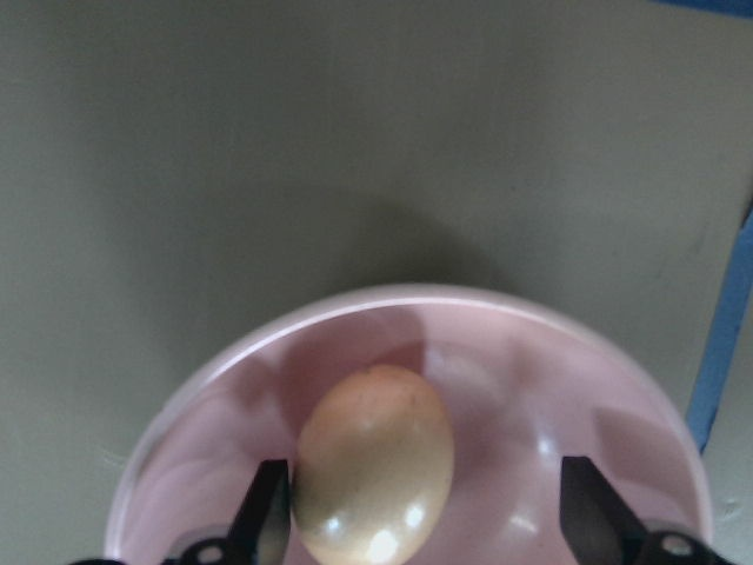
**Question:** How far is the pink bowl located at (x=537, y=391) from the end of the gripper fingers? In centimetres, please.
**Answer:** About 4.3 centimetres.

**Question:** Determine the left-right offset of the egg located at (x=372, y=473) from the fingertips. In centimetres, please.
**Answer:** Left: 1.4 centimetres.

